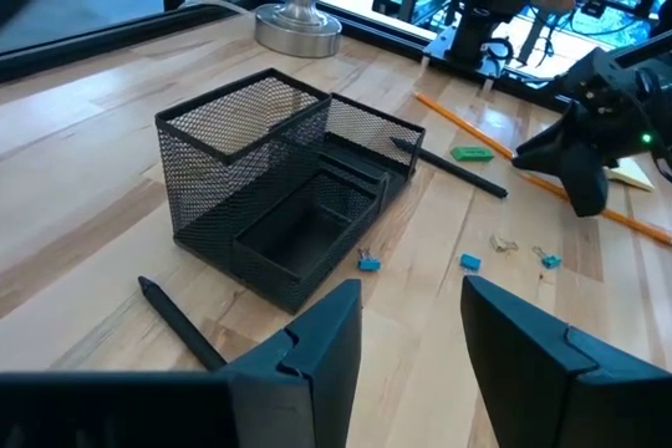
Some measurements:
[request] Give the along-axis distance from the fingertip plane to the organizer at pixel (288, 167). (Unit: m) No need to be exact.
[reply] 0.18 m
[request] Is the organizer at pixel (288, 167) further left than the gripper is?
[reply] yes
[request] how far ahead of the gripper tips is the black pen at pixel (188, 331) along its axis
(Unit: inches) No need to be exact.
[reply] 4 in
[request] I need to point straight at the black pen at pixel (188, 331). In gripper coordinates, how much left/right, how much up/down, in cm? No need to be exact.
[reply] 12 cm to the left, 8 cm down
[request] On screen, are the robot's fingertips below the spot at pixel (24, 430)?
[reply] no
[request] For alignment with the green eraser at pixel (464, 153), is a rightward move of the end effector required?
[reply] yes
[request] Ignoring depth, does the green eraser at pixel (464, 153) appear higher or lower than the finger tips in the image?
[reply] higher
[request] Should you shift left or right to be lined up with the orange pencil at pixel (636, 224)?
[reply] right
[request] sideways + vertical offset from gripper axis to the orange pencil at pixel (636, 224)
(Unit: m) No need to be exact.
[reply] 0.27 m to the right, 0.09 m down
